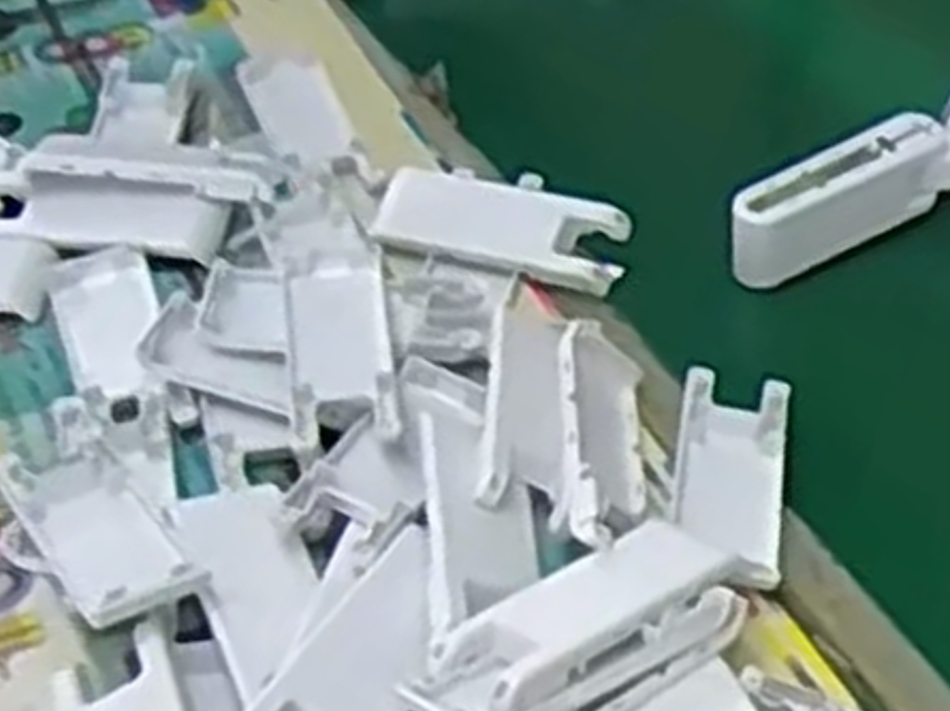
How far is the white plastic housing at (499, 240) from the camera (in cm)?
70.0
